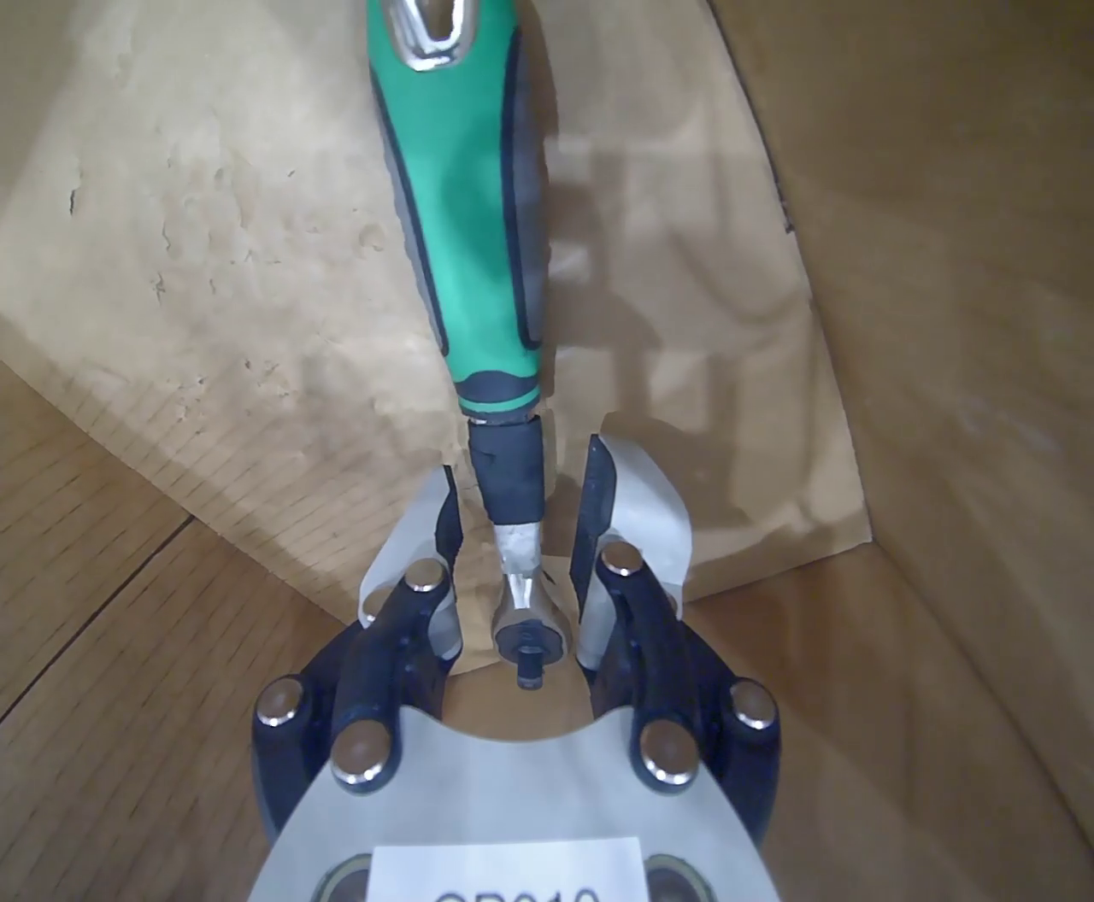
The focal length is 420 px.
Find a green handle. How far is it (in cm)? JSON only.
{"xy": [461, 142], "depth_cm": 7.1}
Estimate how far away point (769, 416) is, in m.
0.15
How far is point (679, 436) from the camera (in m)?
0.15
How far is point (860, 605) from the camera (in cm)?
16.5
